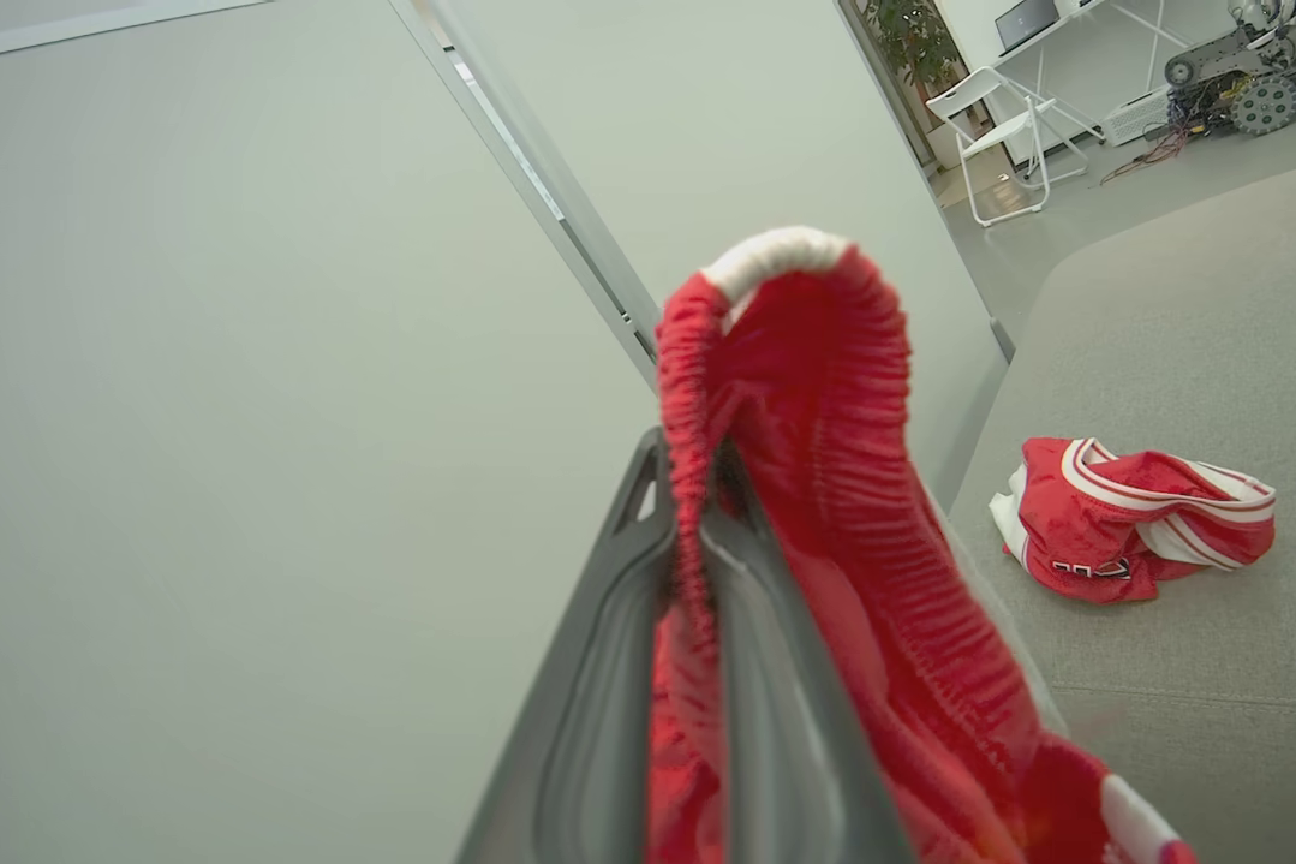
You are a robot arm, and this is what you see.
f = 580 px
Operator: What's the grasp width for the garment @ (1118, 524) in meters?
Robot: 0.12m
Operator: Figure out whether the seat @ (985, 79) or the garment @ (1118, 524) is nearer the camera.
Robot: the garment
